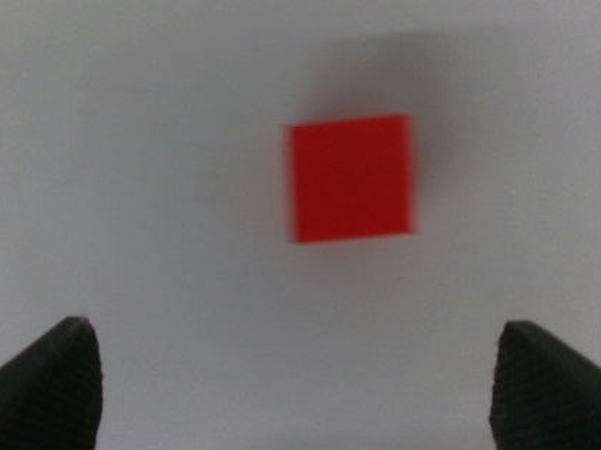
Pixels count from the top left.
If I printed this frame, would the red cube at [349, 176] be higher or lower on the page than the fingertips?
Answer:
higher
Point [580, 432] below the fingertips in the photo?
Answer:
yes
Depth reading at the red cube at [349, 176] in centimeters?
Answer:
25.1 centimeters
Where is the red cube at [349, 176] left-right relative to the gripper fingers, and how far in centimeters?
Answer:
right by 2.8 centimeters
